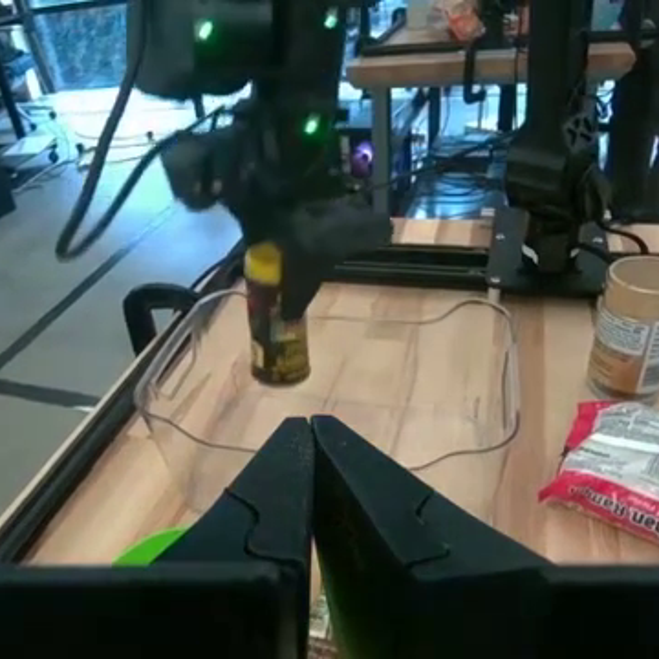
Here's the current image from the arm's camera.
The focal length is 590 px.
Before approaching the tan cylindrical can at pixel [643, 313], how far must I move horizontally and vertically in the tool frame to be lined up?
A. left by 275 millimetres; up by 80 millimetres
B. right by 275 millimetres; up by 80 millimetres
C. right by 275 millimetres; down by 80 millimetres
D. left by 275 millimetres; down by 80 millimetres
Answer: C
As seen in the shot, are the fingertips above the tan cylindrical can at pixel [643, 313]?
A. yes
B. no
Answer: B
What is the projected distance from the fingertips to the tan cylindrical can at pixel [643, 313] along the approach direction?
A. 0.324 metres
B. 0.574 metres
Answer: A
